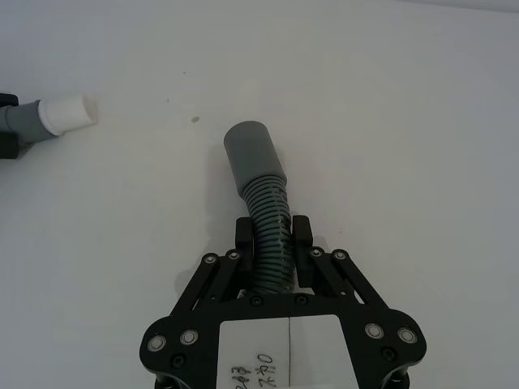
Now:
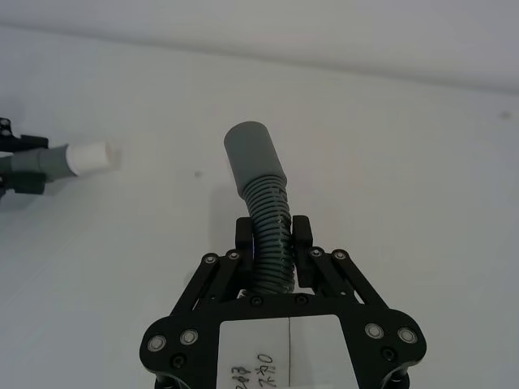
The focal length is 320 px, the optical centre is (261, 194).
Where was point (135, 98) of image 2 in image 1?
[116, 42]
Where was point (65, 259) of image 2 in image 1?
[40, 227]
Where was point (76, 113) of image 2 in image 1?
[48, 60]
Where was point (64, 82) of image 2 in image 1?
[32, 24]
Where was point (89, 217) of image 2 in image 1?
[67, 179]
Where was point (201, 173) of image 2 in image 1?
[194, 126]
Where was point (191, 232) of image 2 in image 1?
[184, 194]
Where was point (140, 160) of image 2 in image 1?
[124, 113]
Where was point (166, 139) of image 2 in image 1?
[153, 88]
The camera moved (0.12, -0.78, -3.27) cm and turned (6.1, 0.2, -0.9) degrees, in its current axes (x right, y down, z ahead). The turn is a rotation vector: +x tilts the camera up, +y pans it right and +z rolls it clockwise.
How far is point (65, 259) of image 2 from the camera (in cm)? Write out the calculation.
Match in image 1: (40, 227)
Lens distortion: small
With the camera's turn undone = (40, 227) rotated by (-6.1, -0.2, 0.9) degrees = (34, 258)
Disparity in x = 34 - 65 = -31 px
Pixels from centre = 34 - 261 = -227 px
Depth = (focal length × move right - pixels from centre × move ahead) / disparity = (320 × 0.12 - (-227) × (-3.27)) / (-31) = (38.4 - 742.29) / (-31) = -703.89 / (-31) = 22.7 cm
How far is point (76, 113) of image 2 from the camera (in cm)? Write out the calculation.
Match in image 1: (48, 60)
Lens distortion: small
With the camera's turn undone = (48, 60) rotated by (-6.1, -0.2, 0.9) degrees = (56, 95)
Disparity in x = 56 - 76 = -20 px
Pixels from centre = 56 - 261 = -205 px
Depth = (focal length × move right - pixels from centre × move ahead) / disparity = (320 × 0.12 - (-205) × (-3.27)) / (-20) = (38.4 - 670.35) / (-20) = -631.95 / (-20) = 31.6 cm
